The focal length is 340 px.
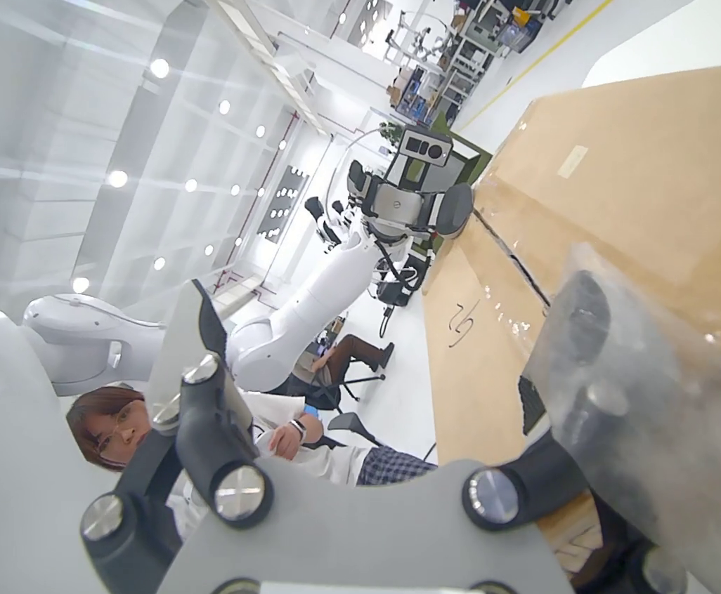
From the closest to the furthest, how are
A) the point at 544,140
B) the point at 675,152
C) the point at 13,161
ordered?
the point at 675,152, the point at 544,140, the point at 13,161

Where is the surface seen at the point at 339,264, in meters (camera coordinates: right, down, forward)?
(-0.037, -0.050, 0.519)

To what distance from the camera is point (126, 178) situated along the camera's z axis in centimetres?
459.2

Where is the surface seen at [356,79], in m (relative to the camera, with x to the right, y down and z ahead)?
(-0.126, -4.018, 5.829)

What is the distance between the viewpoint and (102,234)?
15.413 ft

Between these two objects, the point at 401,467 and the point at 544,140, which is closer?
the point at 544,140

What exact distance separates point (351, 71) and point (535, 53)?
3.701 meters

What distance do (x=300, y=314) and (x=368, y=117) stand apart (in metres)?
6.717

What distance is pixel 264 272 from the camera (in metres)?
6.823

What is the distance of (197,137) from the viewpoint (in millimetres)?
5212

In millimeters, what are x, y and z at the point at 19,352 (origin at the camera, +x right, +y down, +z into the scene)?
(-345, 57, 341)

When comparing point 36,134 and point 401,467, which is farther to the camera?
point 36,134

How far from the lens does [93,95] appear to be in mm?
3712

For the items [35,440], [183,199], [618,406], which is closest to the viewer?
[618,406]

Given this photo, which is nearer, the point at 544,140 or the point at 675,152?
the point at 675,152

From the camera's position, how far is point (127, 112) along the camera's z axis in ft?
13.633

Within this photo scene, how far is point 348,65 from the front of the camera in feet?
18.898

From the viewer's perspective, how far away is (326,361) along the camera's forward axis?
9.765 ft

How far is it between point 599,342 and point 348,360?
3.057m

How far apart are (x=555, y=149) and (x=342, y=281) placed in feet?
1.187

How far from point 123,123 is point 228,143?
5.865 feet

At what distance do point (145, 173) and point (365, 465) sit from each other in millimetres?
5465

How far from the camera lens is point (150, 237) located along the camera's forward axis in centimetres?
537.1
